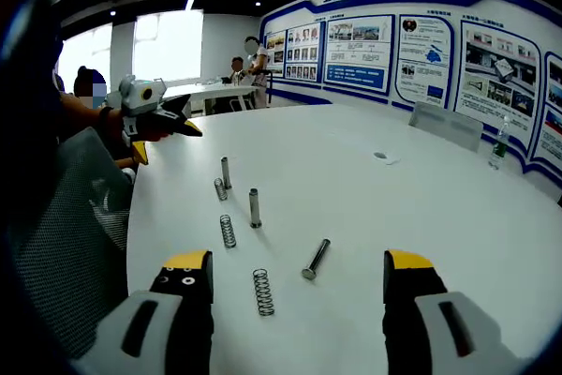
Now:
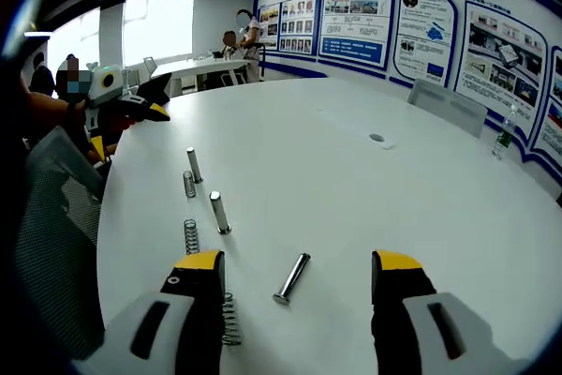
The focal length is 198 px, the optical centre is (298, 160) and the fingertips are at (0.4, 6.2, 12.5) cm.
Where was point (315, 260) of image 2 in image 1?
[333, 245]
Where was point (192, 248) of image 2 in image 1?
[229, 239]
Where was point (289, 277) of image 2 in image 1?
[314, 255]
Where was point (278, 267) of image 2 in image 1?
[303, 250]
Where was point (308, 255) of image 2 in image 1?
[328, 240]
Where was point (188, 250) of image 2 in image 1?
[225, 239]
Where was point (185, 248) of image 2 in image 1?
[223, 238]
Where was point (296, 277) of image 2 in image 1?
[318, 257]
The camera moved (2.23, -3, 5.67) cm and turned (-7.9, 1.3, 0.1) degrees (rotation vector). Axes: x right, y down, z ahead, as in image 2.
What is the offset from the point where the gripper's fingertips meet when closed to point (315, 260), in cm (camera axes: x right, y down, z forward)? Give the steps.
In image 1: (333, 245)
Lens distortion: small
Without the rotation = (333, 245) rotated by (7.9, -1.3, -0.1) degrees = (327, 214)
Shift in y = 214 - 260 = -46 px
Pixels from centre = 214 - 160 = 54 px
Depth = (focal length * move down - pixels from centre * move ahead) / shift = (198 * (-3) - 54 * 5.67) / (-46) = (-594 - 306.18) / (-46) = -900.18 / (-46) = 19.6 cm
Right of the camera ~ 1.8 cm
Down from the camera ~ 10.8 cm
From the fingertips = (right, down, depth) - fingertips = (1.8, 10.8, 19.6) - (0.4, 6.2, 12.5) = (1.4, 4.6, 7.1) cm
Between the fingers? no
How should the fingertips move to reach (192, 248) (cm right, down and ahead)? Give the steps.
In image 1: (229, 239)
Lens distortion: too large to triangulate
Estimated depth ~ 17.9 cm
Right of the camera ~ -11.6 cm
Down from the camera ~ 9.6 cm
From the fingertips = (right, down, depth) - fingertips = (-11.6, 9.6, 17.9) - (0.4, 6.2, 12.5) = (-12.0, 3.4, 5.4) cm
Between the fingers? no
